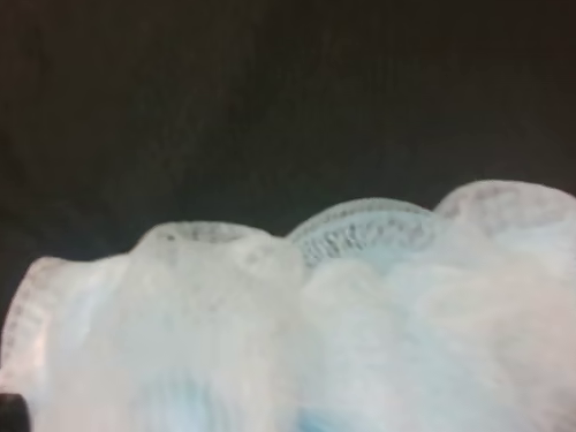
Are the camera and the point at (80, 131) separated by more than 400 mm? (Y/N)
N
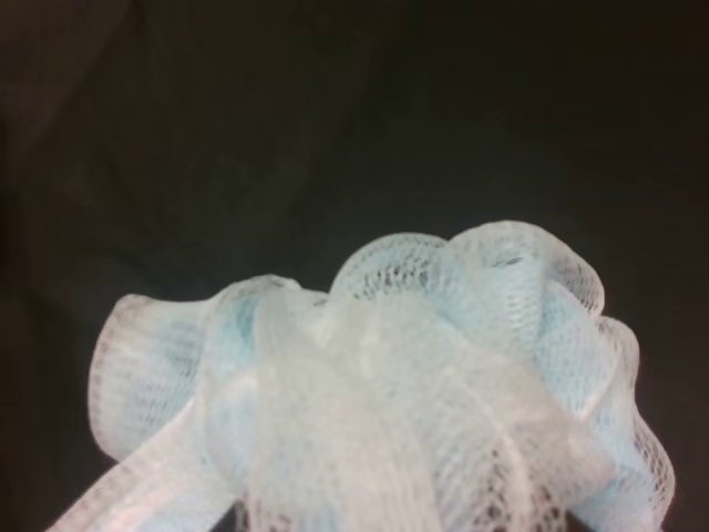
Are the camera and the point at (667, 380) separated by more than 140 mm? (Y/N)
Y
